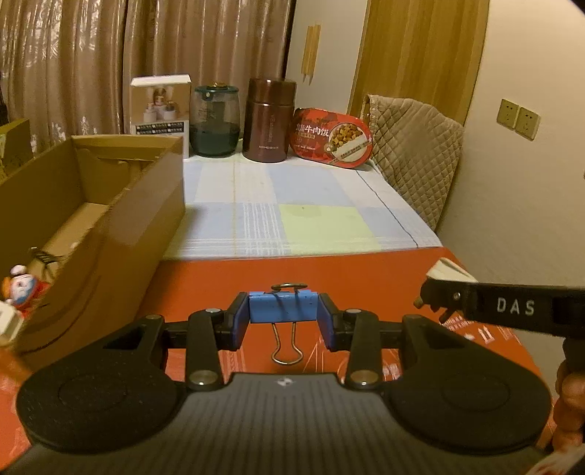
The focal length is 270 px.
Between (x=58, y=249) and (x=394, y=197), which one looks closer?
(x=58, y=249)

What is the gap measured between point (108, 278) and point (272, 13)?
1524 mm

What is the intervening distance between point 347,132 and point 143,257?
536 mm

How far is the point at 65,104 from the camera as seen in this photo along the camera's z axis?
1024 mm

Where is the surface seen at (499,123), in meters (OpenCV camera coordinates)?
(0.708, -0.380, 0.674)

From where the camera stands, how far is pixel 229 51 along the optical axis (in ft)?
3.737

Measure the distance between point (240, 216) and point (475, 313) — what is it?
370 millimetres

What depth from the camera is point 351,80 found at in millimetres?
679

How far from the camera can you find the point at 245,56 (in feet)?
3.896

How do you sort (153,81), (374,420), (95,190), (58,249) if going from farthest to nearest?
(153,81)
(95,190)
(58,249)
(374,420)

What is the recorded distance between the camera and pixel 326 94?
836 mm

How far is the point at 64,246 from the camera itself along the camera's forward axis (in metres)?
0.299

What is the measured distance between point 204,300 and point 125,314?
0.093 m

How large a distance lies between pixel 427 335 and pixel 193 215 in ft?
1.298

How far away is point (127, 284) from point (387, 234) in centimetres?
39.7

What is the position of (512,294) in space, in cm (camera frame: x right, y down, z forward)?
(10.0, 2.6, 9.2)

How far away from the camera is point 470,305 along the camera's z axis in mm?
116

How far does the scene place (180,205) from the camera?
38.5cm

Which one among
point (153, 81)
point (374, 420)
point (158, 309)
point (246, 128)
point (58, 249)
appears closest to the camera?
point (374, 420)

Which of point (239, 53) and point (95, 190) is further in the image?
point (239, 53)

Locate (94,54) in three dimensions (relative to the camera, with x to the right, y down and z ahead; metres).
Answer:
(-1.049, -0.974, 0.914)

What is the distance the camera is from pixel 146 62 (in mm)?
1055

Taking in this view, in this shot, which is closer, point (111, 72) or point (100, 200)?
point (100, 200)
